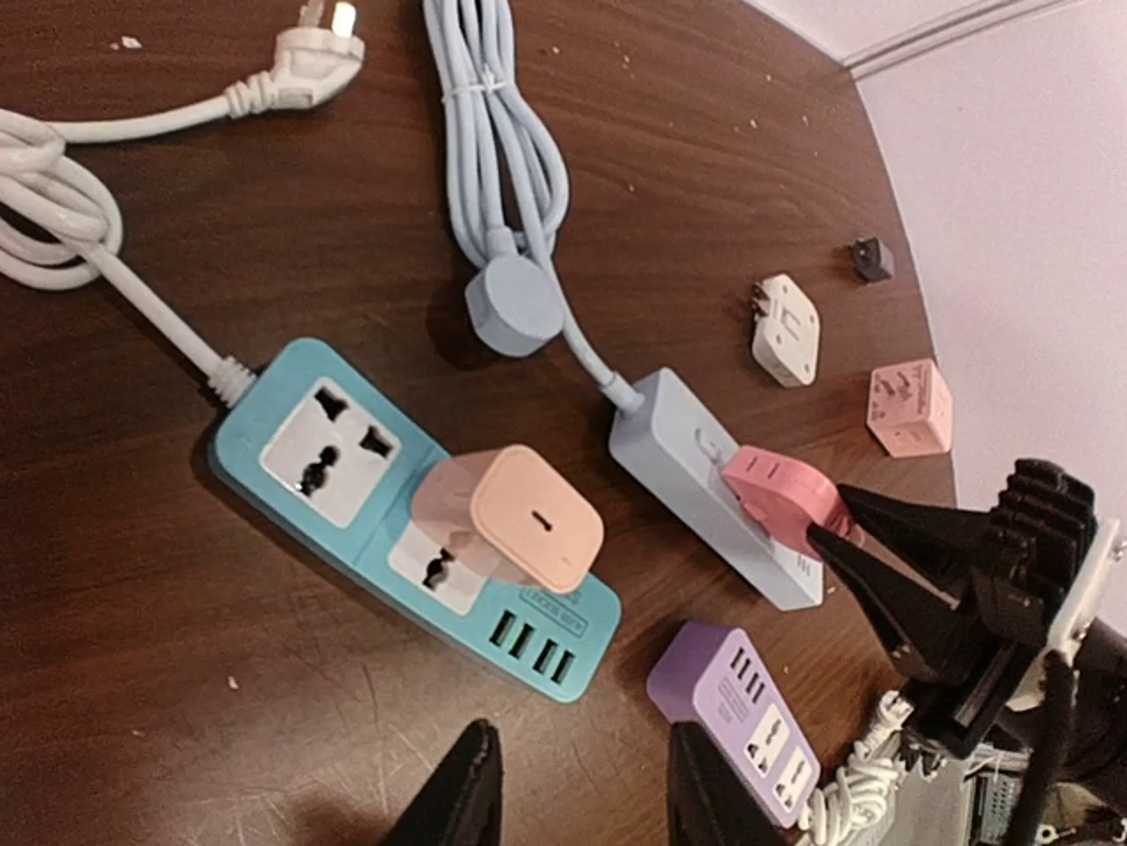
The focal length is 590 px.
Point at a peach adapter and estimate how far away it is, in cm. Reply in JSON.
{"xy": [499, 510], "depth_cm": 15.1}
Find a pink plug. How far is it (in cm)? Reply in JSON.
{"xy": [784, 494], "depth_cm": 22.6}
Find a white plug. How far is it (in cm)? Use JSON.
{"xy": [788, 325], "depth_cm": 36.1}
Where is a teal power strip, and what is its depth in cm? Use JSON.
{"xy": [314, 445], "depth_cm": 16.1}
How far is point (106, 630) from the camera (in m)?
0.138
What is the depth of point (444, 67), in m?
0.215
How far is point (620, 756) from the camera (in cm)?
26.0
